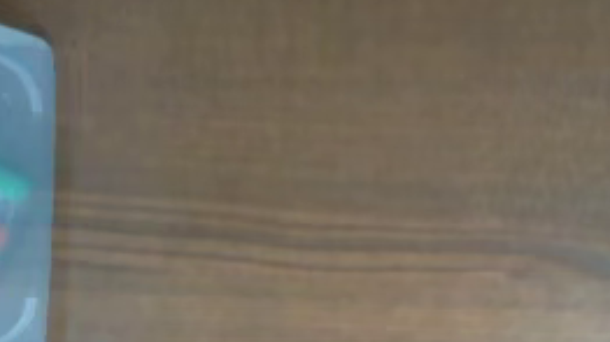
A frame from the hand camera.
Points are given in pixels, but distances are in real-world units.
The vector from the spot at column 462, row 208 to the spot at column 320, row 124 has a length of 0.08 m.
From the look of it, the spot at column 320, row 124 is 0.36 m from the camera.
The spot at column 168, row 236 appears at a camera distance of 0.38 m.
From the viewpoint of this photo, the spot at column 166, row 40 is 0.38 m away.
